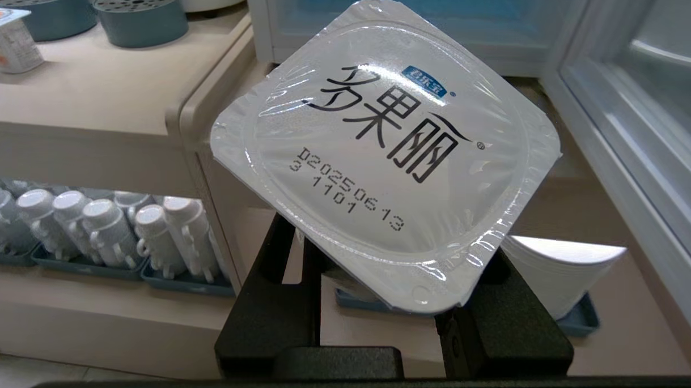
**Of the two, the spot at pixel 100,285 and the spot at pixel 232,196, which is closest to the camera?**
spot at pixel 232,196

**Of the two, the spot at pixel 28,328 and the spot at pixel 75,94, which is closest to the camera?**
spot at pixel 75,94

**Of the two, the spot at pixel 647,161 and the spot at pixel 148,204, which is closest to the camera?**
spot at pixel 647,161

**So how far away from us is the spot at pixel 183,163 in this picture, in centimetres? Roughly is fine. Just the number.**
41

